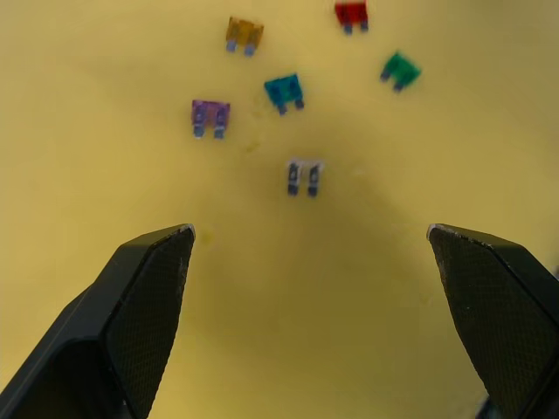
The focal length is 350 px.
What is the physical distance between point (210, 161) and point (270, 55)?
0.07 m

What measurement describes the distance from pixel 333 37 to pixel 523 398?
18.5 centimetres

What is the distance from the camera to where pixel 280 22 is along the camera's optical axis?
0.19 meters

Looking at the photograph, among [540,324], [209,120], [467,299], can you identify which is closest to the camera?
[540,324]

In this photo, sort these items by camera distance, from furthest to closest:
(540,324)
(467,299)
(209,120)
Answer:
1. (209,120)
2. (467,299)
3. (540,324)

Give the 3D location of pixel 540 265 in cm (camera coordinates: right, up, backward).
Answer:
(5.3, -1.2, -6.9)

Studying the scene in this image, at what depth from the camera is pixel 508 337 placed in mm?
69

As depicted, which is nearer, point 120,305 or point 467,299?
point 120,305

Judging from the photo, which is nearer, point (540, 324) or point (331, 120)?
point (540, 324)

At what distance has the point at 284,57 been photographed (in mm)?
186

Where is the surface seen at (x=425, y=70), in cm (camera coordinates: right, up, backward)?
(8.2, 7.8, -19.4)

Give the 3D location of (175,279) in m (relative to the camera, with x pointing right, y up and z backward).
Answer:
(-0.027, -0.018, -0.088)

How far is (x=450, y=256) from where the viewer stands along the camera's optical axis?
0.09 meters

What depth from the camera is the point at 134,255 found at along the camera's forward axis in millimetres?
72

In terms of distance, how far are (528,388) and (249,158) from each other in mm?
135

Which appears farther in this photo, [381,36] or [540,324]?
[381,36]

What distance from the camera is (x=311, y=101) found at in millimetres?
181

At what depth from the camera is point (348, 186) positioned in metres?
0.17

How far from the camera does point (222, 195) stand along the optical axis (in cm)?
16.2

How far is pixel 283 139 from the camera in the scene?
174 millimetres

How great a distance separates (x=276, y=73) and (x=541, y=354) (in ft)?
0.54

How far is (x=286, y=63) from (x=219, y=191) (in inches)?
3.16
